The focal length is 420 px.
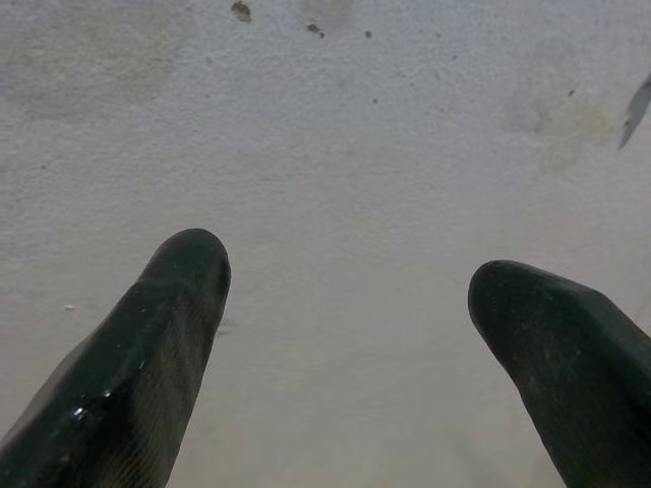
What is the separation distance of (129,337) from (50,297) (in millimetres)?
200

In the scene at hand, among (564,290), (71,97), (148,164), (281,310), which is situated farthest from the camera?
(281,310)

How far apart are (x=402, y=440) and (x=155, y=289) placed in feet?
1.382

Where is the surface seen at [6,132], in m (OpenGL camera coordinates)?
(-0.136, 0.047, -0.174)

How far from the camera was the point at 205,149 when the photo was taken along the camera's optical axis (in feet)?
0.677

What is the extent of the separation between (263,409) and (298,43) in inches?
10.53

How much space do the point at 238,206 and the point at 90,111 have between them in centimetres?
8.3

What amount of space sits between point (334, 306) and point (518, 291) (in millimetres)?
217

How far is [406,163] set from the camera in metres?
0.249

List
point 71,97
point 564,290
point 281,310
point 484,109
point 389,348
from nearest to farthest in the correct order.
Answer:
1. point 564,290
2. point 71,97
3. point 484,109
4. point 281,310
5. point 389,348

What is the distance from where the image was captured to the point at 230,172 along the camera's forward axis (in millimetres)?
217

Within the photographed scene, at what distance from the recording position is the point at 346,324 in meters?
0.311

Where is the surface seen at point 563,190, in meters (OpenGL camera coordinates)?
(0.175, 0.040, -0.305)

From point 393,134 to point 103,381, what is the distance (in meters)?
0.209

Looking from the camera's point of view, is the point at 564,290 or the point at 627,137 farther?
the point at 627,137

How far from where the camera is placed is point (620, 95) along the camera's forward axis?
0.276 metres

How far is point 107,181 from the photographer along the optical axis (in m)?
0.198

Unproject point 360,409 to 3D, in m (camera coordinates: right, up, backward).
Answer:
(0.030, -0.151, -0.376)

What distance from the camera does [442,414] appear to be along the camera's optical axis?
422mm

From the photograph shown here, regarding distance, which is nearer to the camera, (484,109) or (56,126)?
(56,126)

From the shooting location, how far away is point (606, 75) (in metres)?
0.264

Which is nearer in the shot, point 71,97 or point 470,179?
point 71,97

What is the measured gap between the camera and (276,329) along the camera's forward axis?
289mm
